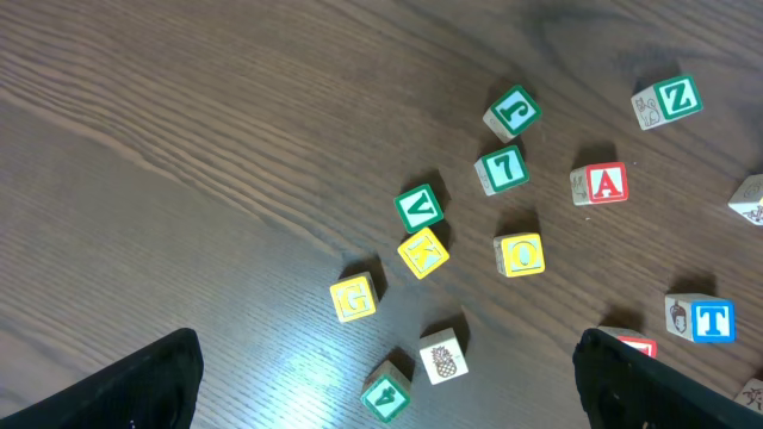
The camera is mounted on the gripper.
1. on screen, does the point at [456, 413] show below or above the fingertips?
below
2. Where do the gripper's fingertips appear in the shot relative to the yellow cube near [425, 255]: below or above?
below
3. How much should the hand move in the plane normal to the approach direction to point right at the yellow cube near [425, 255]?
right 3.2 cm / down 8.8 cm
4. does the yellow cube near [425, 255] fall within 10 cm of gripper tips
no
